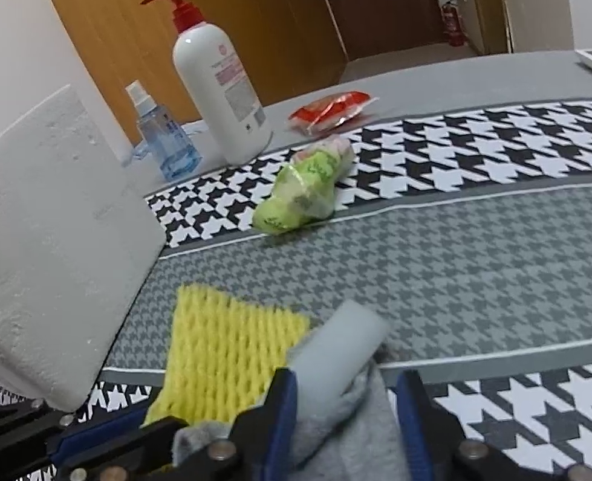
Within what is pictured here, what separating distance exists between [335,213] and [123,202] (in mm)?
164

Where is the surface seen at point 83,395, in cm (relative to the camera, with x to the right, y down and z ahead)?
(-14.5, 9.6, 20.1)

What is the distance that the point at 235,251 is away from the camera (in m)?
0.253

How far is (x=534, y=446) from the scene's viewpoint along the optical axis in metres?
0.092

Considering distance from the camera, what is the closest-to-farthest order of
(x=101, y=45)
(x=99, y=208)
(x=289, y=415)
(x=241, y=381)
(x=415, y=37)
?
1. (x=289, y=415)
2. (x=241, y=381)
3. (x=99, y=208)
4. (x=101, y=45)
5. (x=415, y=37)

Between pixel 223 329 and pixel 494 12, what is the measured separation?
2.736 m

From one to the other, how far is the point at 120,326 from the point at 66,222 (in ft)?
0.275

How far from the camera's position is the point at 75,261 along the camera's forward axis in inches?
8.61

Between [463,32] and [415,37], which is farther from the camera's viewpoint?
[415,37]

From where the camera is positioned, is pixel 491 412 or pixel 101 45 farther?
pixel 101 45

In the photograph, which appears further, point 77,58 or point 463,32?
point 463,32

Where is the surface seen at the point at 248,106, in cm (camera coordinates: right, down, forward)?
(-4.9, -13.3, 34.8)

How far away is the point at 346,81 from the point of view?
2970 millimetres

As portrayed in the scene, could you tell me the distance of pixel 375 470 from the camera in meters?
0.108

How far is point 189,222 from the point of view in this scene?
0.319 meters

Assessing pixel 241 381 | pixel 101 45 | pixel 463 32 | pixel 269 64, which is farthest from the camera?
pixel 463 32

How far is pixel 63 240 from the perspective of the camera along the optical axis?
211 millimetres

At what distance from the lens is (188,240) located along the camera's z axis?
0.296 m

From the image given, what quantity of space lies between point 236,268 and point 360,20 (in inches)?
146.88

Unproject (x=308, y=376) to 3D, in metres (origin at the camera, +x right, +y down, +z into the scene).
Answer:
(0.004, 0.047, 0.123)

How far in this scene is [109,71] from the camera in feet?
4.519

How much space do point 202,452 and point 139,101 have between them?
0.396 metres

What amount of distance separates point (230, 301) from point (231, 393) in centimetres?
4.3
